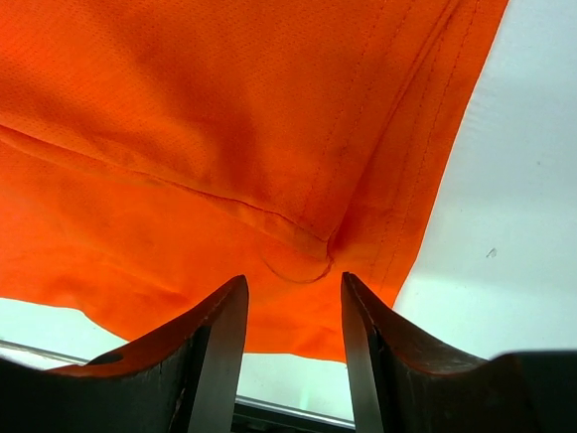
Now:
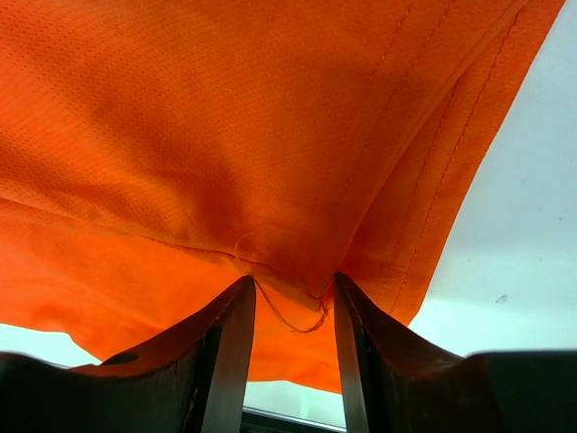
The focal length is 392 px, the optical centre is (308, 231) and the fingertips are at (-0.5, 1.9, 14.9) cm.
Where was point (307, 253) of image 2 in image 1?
[316, 200]
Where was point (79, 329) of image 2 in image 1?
[92, 301]
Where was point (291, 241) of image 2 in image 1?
[302, 189]
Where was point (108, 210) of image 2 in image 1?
[141, 154]
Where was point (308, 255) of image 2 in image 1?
[316, 202]
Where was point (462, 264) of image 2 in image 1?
[453, 215]
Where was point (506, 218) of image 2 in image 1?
[491, 165]
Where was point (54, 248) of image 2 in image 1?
[80, 207]
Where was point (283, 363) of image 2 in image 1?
[286, 333]
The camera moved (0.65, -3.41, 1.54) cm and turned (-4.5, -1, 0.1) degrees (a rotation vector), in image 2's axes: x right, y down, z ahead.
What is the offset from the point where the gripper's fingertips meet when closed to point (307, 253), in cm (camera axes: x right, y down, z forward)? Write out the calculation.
Match in image 1: (316, 200)
Lens distortion: small
Corrected for the turn = (316, 200) rotated by (4.5, 1, -0.1) degrees = (323, 169)
Parallax in y = 169 - 253 = -84 px
Pixels from centre = 169 - 231 = -62 px
Depth = (focal length * move down - pixels from centre * move ahead) / parallax = (392 * (-3.41) - (-62) * 1.54) / (-84) = (-1336.72 - (-95.48)) / (-84) = -1241.24 / (-84) = 14.8 cm
Right of the camera = (x - centre x) * depth / focal length = (307 - 308) * 14.8 / 392 = 0.0 cm
Down from the camera = (y - centre y) * depth / focal length = (253 - 231) * 14.8 / 392 = 0.8 cm
From the fingertips = (right, down, depth) - fingertips = (0.0, 0.8, 14.8) - (-0.5, 1.9, 14.9) = (0.5, -1.1, -0.1) cm
Would the fingertips close on that exact spot? maybe
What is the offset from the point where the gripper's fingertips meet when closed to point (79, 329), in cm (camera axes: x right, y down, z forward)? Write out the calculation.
Match in image 1: (92, 301)
Lens distortion: small
Corrected for the turn = (92, 301) rotated by (4.5, 1, -0.1) degrees = (103, 269)
Parallax in y = 269 - 329 = -60 px
Pixels from centre = 269 - 231 = 38 px
Depth = (focal length * move down - pixels from centre * move ahead) / parallax = (392 * (-3.41) - 38 * 1.54) / (-60) = (-1336.72 - 58.52) / (-60) = -1395.24 / (-60) = 23.3 cm
Right of the camera ≈ -13.8 cm
Down from the camera ≈ 5.9 cm
From the fingertips = (right, down, depth) - fingertips = (-13.8, 5.9, 23.3) - (-0.5, 1.9, 14.9) = (-13.3, 4.0, 8.4) cm
Would the fingertips close on that exact spot? no
